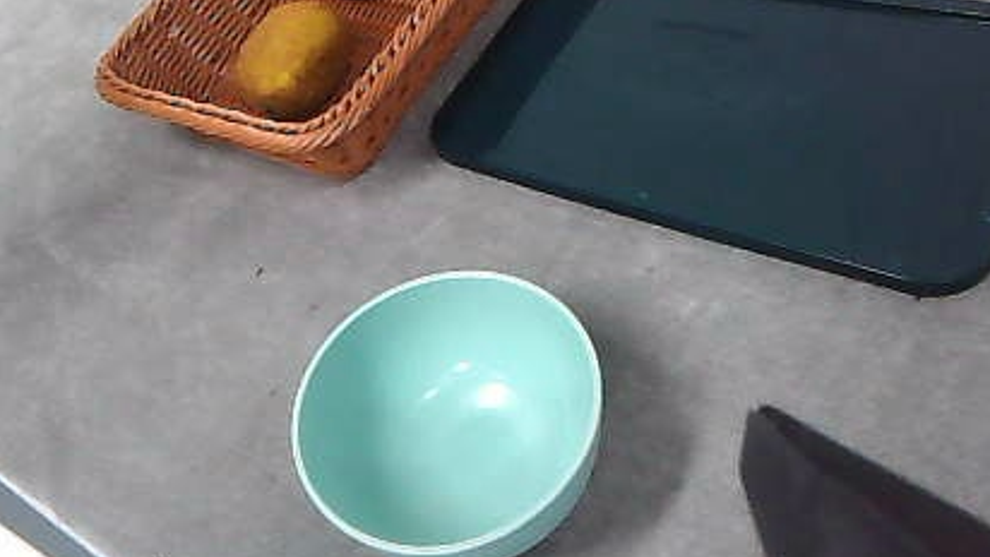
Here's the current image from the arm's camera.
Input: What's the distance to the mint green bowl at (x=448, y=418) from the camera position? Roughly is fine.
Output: 457 mm.
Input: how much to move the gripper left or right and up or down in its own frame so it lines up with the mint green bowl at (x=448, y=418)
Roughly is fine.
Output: Right: 44 mm and down: 186 mm.
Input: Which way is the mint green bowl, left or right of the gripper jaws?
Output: Right.
